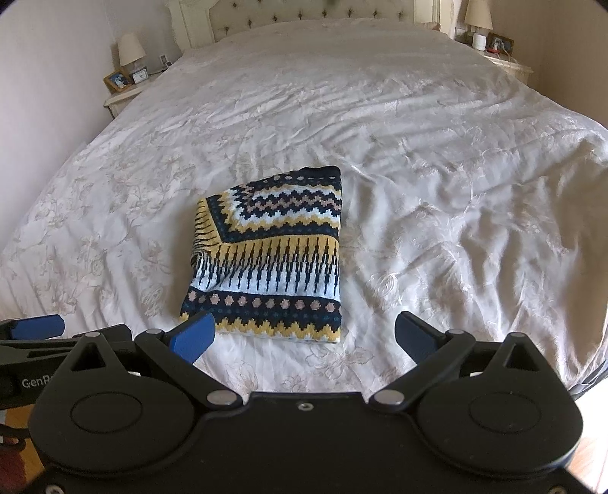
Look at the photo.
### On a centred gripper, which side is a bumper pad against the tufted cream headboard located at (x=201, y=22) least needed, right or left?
Right

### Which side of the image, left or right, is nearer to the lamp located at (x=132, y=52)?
Left

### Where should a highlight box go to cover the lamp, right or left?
Left

